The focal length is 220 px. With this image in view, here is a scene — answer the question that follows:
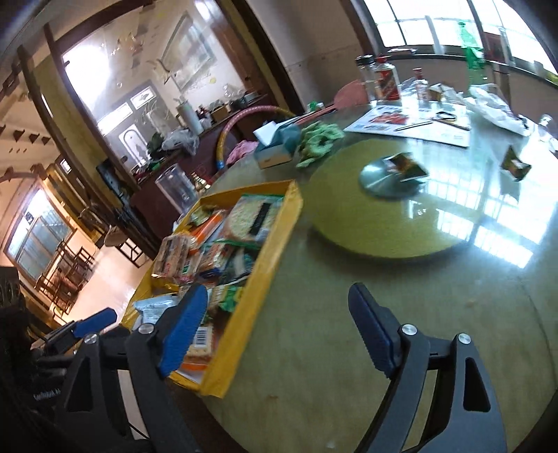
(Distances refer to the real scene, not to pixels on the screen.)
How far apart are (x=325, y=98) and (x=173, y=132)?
4.299ft

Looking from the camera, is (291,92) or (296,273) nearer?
(296,273)

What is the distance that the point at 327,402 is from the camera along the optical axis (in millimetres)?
159

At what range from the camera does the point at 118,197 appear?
107.7 centimetres

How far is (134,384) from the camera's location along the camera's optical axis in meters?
0.043

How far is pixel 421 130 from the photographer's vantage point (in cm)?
36.4

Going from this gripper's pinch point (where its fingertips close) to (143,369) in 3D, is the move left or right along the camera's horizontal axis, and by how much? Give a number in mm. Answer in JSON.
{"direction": "left", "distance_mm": 46}

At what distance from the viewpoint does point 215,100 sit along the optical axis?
1.346m

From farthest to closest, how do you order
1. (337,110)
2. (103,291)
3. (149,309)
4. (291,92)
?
(103,291) → (291,92) → (337,110) → (149,309)

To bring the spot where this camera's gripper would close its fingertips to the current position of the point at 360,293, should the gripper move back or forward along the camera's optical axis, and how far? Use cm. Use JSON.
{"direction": "back", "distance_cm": 3.3}

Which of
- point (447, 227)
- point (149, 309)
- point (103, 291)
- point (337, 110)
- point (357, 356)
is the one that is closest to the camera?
point (357, 356)

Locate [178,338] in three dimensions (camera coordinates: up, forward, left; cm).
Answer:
(-4.6, 7.5, 4.2)

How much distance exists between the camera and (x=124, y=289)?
1.965 meters

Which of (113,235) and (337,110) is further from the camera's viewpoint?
(113,235)

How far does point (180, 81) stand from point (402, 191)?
5.208ft

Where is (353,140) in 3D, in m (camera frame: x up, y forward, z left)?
(0.208, 0.446, -0.178)

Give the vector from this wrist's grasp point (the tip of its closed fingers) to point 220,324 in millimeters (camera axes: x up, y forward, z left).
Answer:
(-68, 85, 63)

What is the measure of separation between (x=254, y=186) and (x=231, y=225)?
0.107 m

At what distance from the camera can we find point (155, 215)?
119.7 centimetres

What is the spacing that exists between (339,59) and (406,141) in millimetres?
1472

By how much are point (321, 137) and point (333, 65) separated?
4.875 feet

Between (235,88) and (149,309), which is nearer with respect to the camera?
(149,309)

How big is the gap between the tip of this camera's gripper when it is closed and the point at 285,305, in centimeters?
14.8

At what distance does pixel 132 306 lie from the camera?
11.24 inches

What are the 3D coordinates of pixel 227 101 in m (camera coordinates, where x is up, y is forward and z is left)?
(0.947, 1.356, 0.367)

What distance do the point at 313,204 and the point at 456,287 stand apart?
253 mm

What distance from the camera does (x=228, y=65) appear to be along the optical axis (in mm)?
1366
